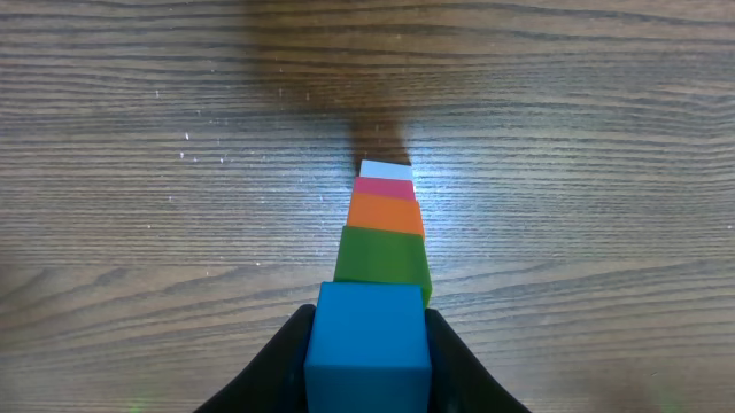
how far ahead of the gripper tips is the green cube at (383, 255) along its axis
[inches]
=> 0.6 in.
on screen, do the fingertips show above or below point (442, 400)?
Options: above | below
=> above
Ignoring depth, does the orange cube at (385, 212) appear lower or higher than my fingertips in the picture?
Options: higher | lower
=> higher
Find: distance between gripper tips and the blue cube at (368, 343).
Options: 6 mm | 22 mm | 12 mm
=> 22 mm
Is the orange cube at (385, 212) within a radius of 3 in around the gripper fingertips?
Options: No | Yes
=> Yes
